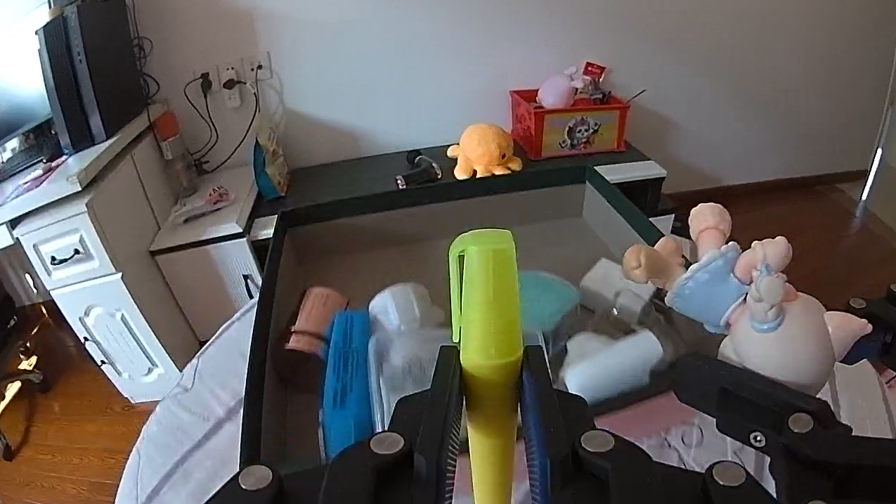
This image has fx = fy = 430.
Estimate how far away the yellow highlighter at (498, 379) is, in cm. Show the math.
Physical size: about 1.4 cm
Endpoints: (463, 382), (518, 378)
Size in the image = sqrt((518 - 463)^2 + (382 - 378)^2) = 55 px
Distance = focal length * physical size / size in the image = 430 * 1.4 / 55 = 10.9 cm
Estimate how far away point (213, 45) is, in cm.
97.8
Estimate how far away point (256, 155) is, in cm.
102.7
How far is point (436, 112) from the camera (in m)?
1.313
